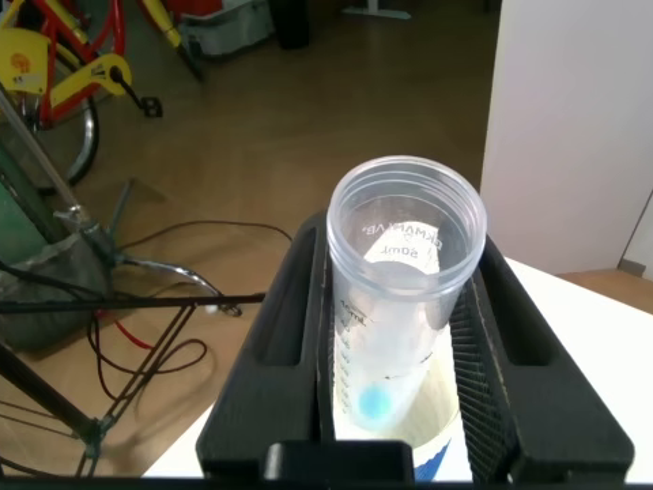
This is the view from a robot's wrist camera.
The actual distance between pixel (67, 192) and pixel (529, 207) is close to 47 inches.
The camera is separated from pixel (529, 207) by 40 inches.
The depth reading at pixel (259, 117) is 88 inches.
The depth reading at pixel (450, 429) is 6 inches.
